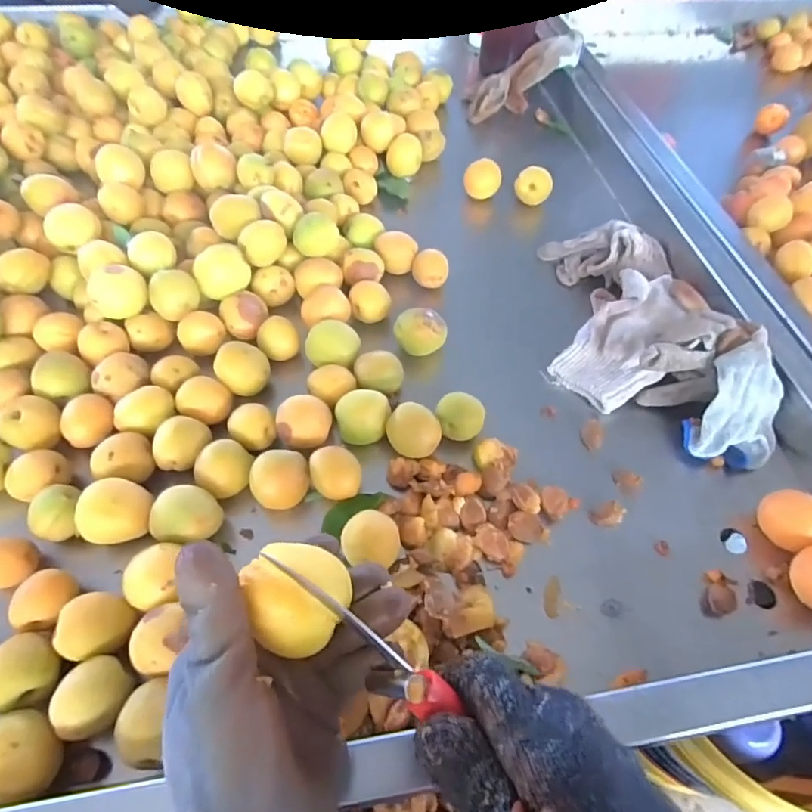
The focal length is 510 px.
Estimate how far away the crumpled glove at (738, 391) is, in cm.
41.3
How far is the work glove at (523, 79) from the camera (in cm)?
71.5
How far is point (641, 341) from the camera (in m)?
0.42
